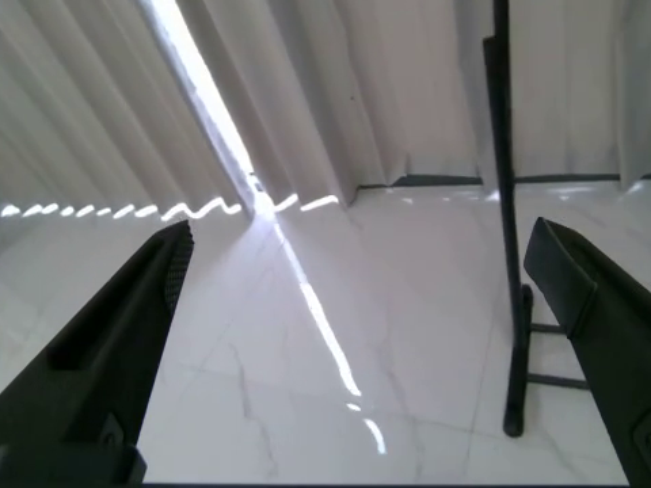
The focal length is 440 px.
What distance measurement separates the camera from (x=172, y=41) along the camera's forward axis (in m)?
1.534

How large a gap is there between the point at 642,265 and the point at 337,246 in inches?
35.06

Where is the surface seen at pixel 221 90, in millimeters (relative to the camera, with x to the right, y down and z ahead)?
(-360, -534, 1533)

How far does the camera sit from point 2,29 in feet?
5.769

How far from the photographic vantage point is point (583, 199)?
1.364m

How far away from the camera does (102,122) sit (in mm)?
1908

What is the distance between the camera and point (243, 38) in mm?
1438

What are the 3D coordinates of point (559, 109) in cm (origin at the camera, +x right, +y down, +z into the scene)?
(72.1, -41.6, 135.4)

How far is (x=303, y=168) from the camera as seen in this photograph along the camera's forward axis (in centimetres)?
171.6

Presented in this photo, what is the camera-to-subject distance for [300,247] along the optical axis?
5.308 feet

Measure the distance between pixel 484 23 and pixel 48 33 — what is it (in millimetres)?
1594

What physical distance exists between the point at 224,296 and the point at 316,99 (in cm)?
75.3

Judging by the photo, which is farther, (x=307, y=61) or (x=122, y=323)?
(x=307, y=61)

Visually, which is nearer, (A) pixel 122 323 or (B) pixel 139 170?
(A) pixel 122 323

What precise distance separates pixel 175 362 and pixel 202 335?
11.6 cm

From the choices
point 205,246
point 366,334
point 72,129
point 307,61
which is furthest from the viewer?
point 72,129

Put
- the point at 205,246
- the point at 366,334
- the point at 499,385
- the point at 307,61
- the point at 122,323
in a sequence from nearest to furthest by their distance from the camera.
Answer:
the point at 122,323, the point at 499,385, the point at 366,334, the point at 307,61, the point at 205,246

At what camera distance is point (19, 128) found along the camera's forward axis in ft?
7.061

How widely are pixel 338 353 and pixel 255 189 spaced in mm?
919

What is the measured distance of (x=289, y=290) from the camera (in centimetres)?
146.1

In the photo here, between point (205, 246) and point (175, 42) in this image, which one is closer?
point (175, 42)

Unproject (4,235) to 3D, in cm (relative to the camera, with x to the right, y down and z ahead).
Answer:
(-183.5, -5.0, 250.4)

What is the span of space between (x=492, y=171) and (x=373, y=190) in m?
0.465
